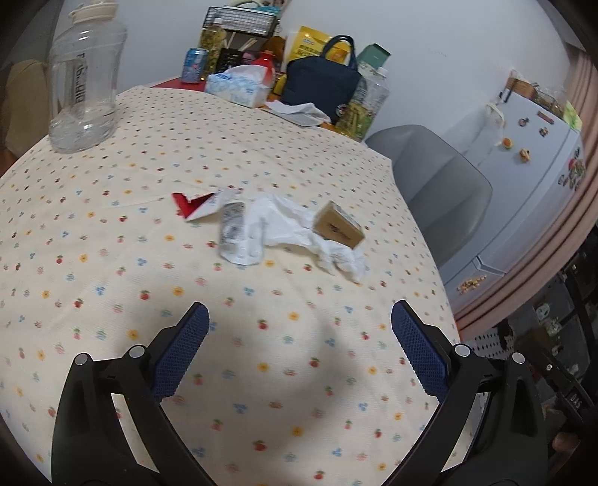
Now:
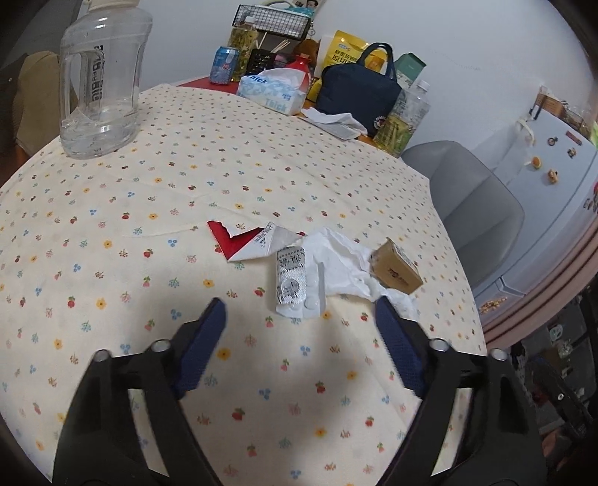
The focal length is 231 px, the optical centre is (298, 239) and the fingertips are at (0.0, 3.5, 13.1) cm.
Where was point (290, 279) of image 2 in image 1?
[231, 225]
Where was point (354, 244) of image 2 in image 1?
[299, 207]
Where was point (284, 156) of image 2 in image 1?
[243, 141]
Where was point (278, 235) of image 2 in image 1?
[226, 196]
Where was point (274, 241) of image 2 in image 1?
[222, 200]
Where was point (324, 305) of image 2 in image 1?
[264, 252]
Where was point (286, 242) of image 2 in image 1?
[231, 199]
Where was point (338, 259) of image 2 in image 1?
[282, 218]
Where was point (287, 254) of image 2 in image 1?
[230, 208]
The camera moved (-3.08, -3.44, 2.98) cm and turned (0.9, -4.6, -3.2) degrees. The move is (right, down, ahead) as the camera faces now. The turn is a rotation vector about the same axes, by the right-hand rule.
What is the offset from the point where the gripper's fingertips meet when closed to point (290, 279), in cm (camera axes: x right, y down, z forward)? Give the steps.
Same point in image 1: (231, 225)
Lens distortion: small
With the camera's turn undone = (231, 225) rotated by (-0.9, 4.6, 3.2) degrees = (251, 226)
Parallax in y = 226 - 279 = -53 px
Pixels from centre = 226 - 239 = -13 px
Depth = (focal length * move down - pixels from centre * move ahead) / parallax = (231 * (-3.44) - (-13) * 2.98) / (-53) = (-794.64 - (-38.74)) / (-53) = -755.9 / (-53) = 14.3 cm
Right of the camera = (x - centre x) * depth / focal length = (290 - 298) * 14.3 / 231 = -0.5 cm
Down from the camera = (y - centre y) * depth / focal length = (279 - 239) * 14.3 / 231 = 2.5 cm
Offset = (right, down, depth) - fingertips = (-0.5, 2.5, 14.3) - (0.0, 3.5, 13.1) = (-0.5, -1.0, 1.2) cm
Would the fingertips close on that exact spot? maybe
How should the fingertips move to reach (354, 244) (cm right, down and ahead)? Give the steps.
Same point in image 1: (299, 207)
Lens distortion: small
With the camera's turn undone = (299, 207) rotated by (-0.9, 4.6, 3.2) degrees = (319, 211)
Parallax in x = 319 - 354 = -35 px
Pixels from centre = 319 - 298 = 21 px
Depth = (focal length * move right - pixels from centre * move ahead) / parallax = (231 * (-3.08) - 21 * 2.98) / (-35) = (-711.48 - 62.58) / (-35) = -774.06 / (-35) = 22.1 cm
Right of the camera = (x - centre x) * depth / focal length = (354 - 298) * 22.1 / 231 = 5.4 cm
Down from the camera = (y - centre y) * depth / focal length = (244 - 239) * 22.1 / 231 = 0.5 cm
Offset = (right, down, depth) - fingertips = (5.4, 0.5, 22.1) - (0.0, 3.5, 13.1) = (5.4, -3.0, 9.0) cm
Would the fingertips close on that exact spot? no
